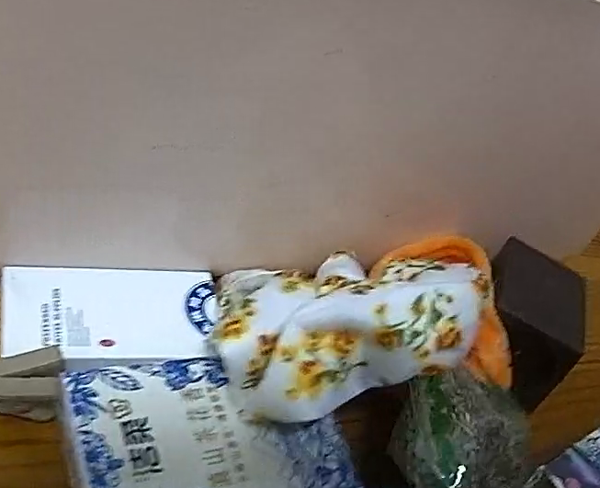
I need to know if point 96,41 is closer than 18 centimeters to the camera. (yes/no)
yes
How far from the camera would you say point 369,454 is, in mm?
Somewhere near 172 millimeters.
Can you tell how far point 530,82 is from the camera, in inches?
Somewhere near 6.8 inches.
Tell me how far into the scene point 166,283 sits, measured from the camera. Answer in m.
Around 0.188 meters.
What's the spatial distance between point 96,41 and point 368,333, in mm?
Straight line: 82 millimeters.
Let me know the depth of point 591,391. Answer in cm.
The camera is 23.4 centimeters from point 591,391.
